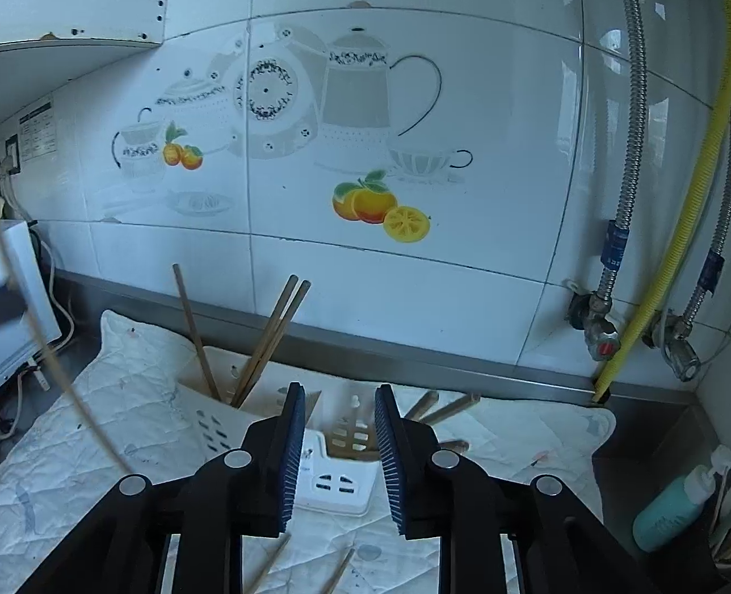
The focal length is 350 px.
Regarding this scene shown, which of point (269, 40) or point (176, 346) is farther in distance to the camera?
point (176, 346)

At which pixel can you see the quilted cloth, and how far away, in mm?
[383,574], 257 mm

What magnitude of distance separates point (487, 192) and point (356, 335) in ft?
0.728

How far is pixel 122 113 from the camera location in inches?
13.24

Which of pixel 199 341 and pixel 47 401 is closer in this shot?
pixel 199 341

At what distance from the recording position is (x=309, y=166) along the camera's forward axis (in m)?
0.334

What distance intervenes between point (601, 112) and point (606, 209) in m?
0.097

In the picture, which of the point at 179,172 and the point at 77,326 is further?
the point at 77,326

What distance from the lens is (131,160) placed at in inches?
14.46

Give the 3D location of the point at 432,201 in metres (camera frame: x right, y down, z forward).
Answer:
(0.066, -0.092, 0.326)

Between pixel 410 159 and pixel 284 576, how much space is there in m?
0.414

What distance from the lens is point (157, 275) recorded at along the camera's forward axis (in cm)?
44.9

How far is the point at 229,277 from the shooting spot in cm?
42.1

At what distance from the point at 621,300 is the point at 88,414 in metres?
0.702

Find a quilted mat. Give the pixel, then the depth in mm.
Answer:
[71,449], 303 mm

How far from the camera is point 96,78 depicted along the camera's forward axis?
0.314m

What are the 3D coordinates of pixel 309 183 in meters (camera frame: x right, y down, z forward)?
(-0.056, -0.117, 0.343)

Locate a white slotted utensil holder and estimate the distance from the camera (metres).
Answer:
(218, 421), 0.278 metres

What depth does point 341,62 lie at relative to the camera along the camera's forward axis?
27.8 cm

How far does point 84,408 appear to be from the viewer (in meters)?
0.368
